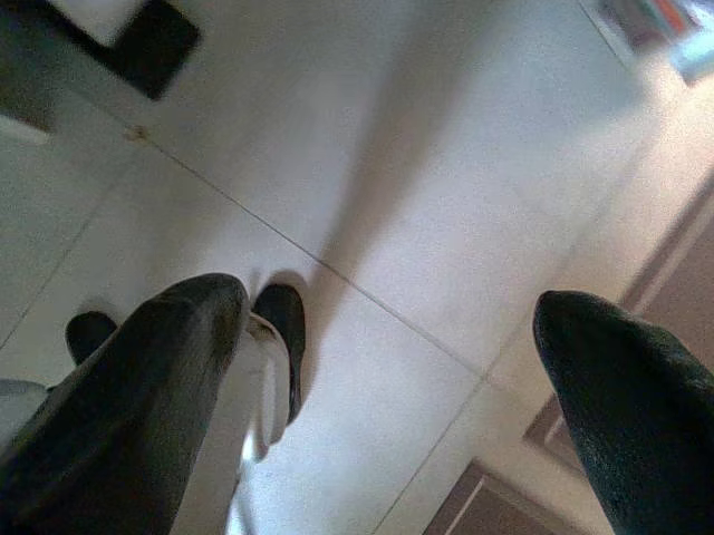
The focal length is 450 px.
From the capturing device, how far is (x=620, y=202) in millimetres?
627

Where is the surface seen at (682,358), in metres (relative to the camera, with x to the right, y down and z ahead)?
(0.049, 0.014, 0.067)

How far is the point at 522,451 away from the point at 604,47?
579 mm

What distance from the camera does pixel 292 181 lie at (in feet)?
2.023

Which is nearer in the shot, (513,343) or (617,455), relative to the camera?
(617,455)

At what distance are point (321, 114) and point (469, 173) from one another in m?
0.218

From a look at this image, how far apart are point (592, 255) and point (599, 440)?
0.625 meters

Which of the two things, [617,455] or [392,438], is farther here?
[392,438]

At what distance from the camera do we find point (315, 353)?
0.631 m

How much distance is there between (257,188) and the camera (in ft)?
2.018

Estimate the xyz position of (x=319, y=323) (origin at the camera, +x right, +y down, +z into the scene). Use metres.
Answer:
(-0.052, 0.085, 0.630)

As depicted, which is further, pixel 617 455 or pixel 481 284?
pixel 481 284

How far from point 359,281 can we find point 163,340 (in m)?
0.563

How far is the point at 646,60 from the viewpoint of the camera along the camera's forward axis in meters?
0.613

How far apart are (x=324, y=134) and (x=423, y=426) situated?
0.433 meters

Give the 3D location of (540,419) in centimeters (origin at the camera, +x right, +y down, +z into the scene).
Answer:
(26.5, 22.6, 64.5)

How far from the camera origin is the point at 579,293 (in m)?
0.093

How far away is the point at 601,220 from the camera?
628 mm

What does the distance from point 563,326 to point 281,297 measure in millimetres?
544

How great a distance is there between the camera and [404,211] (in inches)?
24.57

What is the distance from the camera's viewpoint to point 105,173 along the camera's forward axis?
0.604 meters
